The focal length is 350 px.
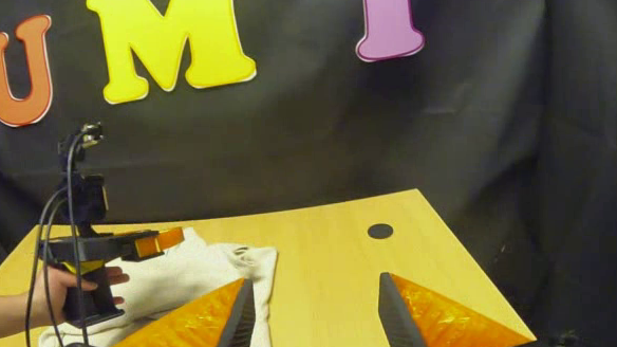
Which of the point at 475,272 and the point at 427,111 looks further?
the point at 427,111

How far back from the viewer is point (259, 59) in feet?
2.18

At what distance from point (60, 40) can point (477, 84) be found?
1.01 meters

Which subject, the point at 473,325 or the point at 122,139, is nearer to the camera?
the point at 473,325

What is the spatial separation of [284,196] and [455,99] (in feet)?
1.61

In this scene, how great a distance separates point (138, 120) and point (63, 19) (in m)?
0.34

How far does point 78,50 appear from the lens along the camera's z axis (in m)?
0.60

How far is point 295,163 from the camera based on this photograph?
30.81 inches

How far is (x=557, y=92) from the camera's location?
2.100ft

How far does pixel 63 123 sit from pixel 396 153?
0.83 m

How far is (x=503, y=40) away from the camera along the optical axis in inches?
26.73

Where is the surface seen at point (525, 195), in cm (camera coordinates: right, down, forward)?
(59.4, 8.6, 80.0)

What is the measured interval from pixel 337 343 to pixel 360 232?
11.86 inches

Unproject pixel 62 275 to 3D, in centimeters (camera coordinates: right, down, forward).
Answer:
(-28.8, 14.8, 30.9)

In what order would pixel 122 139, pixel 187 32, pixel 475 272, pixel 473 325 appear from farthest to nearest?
pixel 122 139 → pixel 187 32 → pixel 475 272 → pixel 473 325

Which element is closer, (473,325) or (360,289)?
(473,325)

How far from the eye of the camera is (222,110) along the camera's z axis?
2.320 feet

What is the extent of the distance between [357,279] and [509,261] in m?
0.59

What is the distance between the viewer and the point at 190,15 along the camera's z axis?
0.60m

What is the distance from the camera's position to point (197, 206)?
810 mm

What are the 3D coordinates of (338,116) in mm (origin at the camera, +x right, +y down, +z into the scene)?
(67, -141, 740)

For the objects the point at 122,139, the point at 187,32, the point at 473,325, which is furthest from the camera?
the point at 122,139

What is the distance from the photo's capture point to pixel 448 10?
0.65 metres
